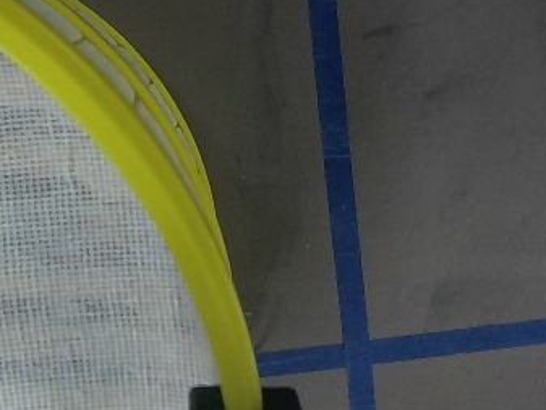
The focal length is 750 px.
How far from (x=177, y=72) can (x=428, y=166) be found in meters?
0.098

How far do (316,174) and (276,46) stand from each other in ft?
0.161

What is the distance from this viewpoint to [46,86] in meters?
0.122

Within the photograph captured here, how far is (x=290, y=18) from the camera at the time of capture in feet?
0.866

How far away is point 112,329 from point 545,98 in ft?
0.613

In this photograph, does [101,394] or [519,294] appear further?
[519,294]

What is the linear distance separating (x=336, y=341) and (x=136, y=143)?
18.1cm

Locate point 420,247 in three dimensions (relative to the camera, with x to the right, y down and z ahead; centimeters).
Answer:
(5.4, 1.5, 28.8)

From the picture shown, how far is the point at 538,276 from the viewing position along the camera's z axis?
29.5 cm

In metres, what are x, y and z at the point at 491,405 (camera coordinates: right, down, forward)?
(0.083, 0.077, 0.305)

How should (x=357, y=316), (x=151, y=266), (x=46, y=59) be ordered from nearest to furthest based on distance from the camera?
(x=46, y=59), (x=151, y=266), (x=357, y=316)

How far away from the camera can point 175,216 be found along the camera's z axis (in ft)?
0.435

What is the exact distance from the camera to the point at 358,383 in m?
0.297

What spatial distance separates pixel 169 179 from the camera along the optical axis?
0.133m

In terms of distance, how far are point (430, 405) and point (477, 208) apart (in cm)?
7.9

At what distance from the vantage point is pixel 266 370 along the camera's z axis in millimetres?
292

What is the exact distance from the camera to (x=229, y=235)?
28.0 cm

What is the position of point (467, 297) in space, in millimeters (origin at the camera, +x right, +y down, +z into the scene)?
(72, 34, 294)

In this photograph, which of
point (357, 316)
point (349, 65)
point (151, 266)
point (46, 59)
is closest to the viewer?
point (46, 59)

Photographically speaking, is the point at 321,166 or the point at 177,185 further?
the point at 321,166

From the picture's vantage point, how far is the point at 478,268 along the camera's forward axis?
0.292 meters

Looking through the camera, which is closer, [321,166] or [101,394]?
[101,394]

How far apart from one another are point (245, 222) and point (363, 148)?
5.1cm
